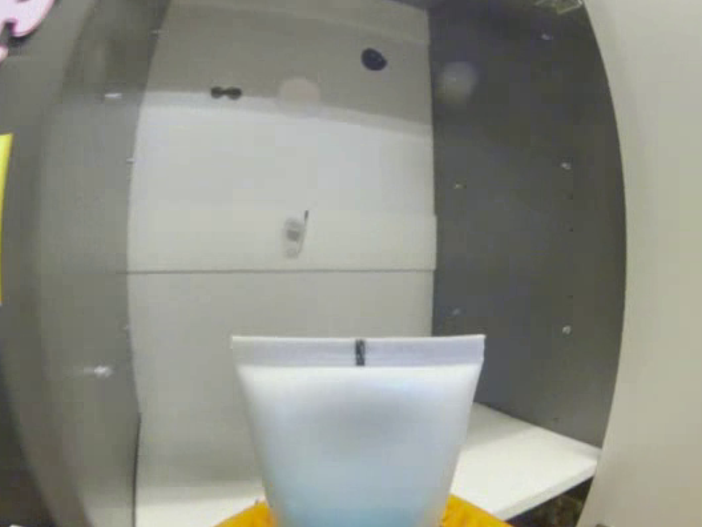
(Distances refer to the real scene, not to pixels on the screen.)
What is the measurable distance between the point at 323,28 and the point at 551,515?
0.34m

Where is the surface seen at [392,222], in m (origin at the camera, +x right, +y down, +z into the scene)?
(0.024, -0.027, 0.244)

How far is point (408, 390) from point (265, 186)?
0.17m

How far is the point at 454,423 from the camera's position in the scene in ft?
0.27

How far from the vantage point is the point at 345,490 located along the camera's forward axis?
0.254 feet

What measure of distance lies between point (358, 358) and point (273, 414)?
0.02 meters

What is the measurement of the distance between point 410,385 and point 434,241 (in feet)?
0.61

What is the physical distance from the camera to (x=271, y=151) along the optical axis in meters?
0.22

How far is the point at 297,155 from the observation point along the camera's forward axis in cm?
22.6

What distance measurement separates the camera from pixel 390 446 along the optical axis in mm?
78

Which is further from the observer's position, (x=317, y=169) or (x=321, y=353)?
(x=317, y=169)

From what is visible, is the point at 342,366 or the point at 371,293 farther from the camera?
the point at 371,293

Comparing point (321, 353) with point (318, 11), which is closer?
point (321, 353)

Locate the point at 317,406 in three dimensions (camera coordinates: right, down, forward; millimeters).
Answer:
(-7, 31, 78)

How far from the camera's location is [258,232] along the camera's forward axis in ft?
0.71

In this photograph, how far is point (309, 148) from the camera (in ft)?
0.75

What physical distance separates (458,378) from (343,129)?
19.6 centimetres

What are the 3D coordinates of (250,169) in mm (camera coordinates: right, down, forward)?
(-53, -57, 215)

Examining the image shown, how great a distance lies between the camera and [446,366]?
81mm

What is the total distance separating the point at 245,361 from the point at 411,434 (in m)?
0.04

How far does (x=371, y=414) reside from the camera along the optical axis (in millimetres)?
78
